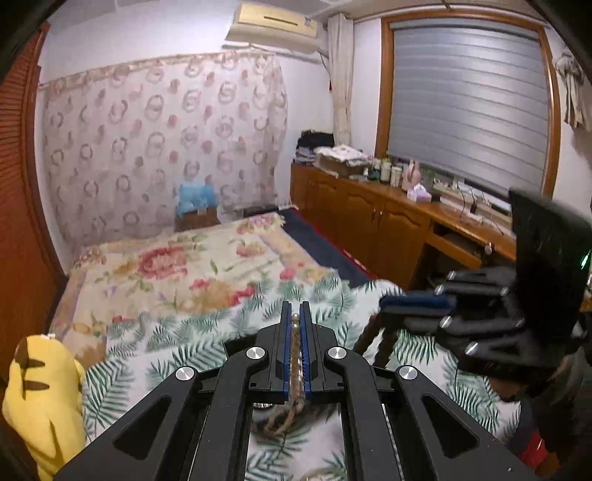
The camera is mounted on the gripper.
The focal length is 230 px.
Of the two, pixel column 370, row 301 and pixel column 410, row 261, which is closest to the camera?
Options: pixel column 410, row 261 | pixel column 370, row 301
pixel column 370, row 301

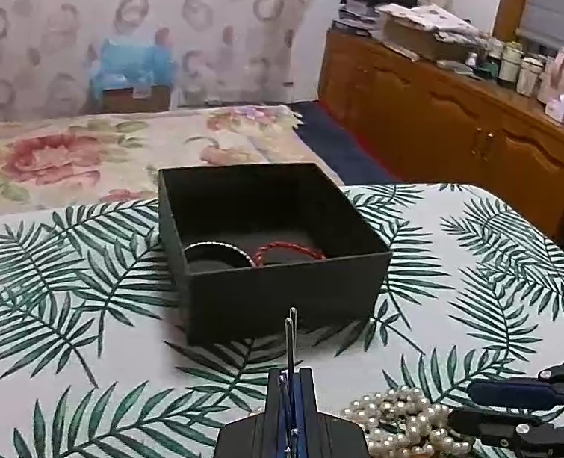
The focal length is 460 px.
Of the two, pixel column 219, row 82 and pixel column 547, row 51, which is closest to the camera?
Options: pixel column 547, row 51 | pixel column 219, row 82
pixel column 547, row 51

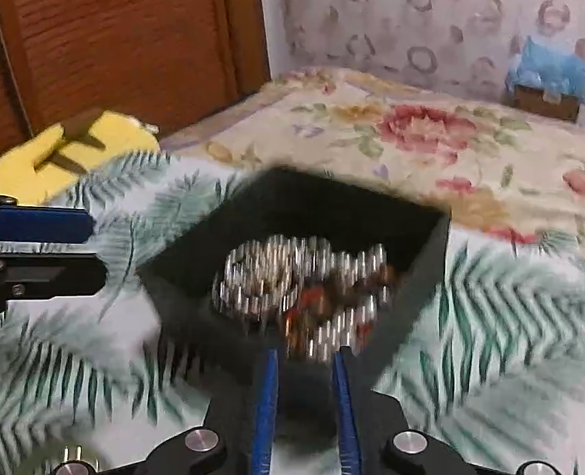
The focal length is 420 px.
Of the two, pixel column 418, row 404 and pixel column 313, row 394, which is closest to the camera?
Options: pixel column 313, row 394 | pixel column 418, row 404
pixel column 313, row 394

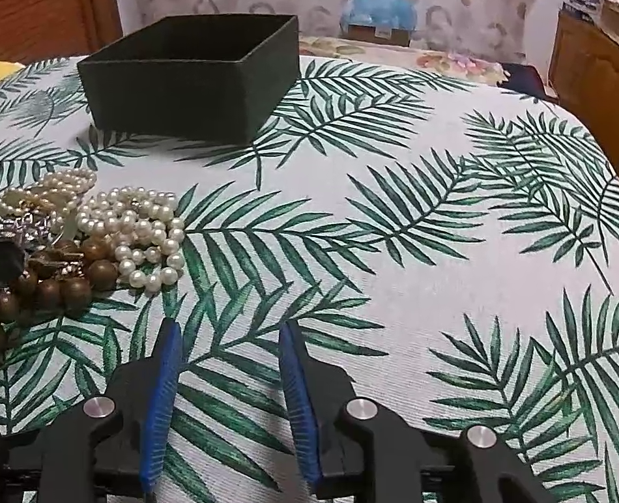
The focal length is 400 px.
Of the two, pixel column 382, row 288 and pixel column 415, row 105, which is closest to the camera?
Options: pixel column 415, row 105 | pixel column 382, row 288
pixel column 382, row 288

